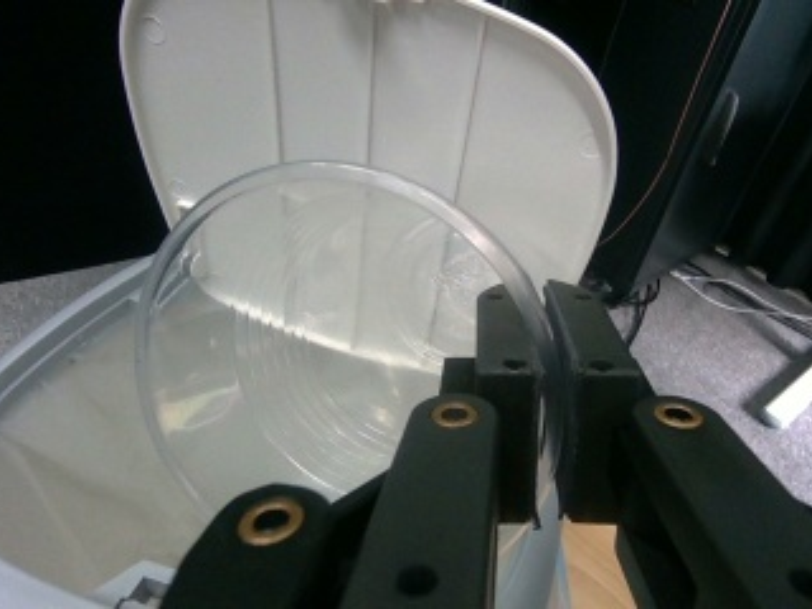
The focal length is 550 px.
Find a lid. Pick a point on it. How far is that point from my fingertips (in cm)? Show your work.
Where the fingertips would meet: at (522, 336), depth ≈ 11.2 cm
Lid: at (432, 92), depth ≈ 17.1 cm
Forward = object depth - fingertip depth = 17.1 - 11.2 = 5.9 cm
Right of the fingertips ≈ -2.3 cm
Down from the fingertips ≈ -7.2 cm
Straight-line distance = √(forward² + right² + down²) = √(5.9² + (-2.3)² + (-7.2)²) = 9.6 cm
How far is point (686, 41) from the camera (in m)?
1.22
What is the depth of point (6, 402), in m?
0.17
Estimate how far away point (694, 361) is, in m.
1.65
